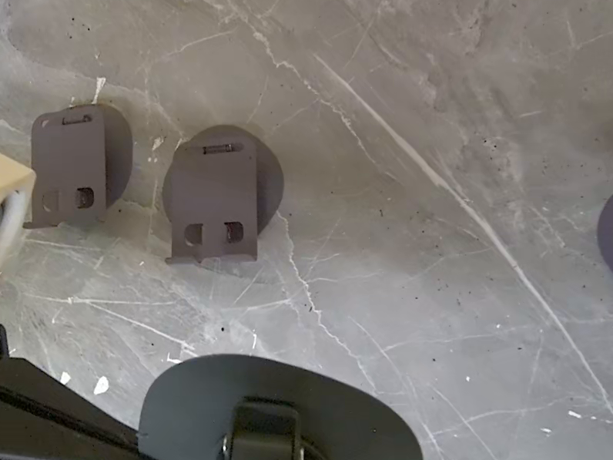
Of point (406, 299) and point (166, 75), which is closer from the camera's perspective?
point (406, 299)

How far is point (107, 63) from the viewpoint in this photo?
395 mm

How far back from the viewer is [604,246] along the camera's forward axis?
1.133 feet

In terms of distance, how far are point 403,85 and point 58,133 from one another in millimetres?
245

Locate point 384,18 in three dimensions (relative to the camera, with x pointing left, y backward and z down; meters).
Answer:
(-0.050, -0.387, -0.135)

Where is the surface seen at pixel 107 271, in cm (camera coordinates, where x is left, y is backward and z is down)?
(14.5, -35.9, 2.8)

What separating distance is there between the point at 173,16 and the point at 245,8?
0.183 feet

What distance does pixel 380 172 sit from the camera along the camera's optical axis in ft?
1.191

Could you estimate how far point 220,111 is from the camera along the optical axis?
0.380 meters

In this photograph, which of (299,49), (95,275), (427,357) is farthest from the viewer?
(299,49)

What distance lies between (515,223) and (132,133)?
0.266 meters

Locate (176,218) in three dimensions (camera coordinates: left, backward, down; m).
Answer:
(0.089, -0.346, -0.007)

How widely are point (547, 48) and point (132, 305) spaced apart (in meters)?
0.315

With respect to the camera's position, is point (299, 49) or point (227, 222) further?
point (299, 49)

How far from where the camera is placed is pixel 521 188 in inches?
13.99

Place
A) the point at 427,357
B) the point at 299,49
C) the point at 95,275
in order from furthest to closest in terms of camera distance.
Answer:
the point at 299,49, the point at 95,275, the point at 427,357

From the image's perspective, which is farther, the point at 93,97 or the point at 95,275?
the point at 93,97

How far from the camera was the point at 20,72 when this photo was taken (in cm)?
39.8

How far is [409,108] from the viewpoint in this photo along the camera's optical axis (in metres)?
0.372

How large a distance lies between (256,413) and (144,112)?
0.932 ft

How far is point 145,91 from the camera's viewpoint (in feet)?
1.272

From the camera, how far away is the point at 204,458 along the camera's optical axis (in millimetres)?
164

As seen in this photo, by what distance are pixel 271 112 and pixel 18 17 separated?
0.765 feet
